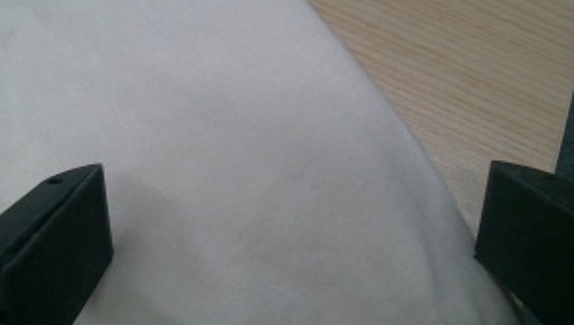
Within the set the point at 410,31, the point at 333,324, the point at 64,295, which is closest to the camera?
the point at 64,295

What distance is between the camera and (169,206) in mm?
103

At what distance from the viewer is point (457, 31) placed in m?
0.137

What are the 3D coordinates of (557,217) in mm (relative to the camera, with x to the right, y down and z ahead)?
(45, 9, 73)

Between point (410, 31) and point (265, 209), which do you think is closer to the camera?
point (265, 209)

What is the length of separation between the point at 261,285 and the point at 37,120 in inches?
2.96

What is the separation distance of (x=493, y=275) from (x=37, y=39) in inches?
5.50

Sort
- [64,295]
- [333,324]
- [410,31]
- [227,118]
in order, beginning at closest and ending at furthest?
[64,295], [333,324], [227,118], [410,31]

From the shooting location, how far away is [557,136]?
12.3 cm

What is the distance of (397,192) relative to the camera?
4.32 inches

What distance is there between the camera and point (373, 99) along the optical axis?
120 millimetres

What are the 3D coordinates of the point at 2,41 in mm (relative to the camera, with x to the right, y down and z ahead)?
(-86, -37, 119)

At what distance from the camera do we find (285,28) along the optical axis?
12.9 centimetres

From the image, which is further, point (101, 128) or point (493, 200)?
point (101, 128)

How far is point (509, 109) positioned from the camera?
0.126 meters

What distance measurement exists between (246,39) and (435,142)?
0.063 m

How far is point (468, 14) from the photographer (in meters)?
0.141

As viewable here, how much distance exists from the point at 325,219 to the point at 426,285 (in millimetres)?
27

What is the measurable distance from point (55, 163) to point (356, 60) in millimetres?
90

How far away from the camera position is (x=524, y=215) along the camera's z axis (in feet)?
0.262

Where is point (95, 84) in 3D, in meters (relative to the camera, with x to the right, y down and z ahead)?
(-0.055, -0.023, 0.116)

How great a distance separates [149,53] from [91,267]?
69 millimetres
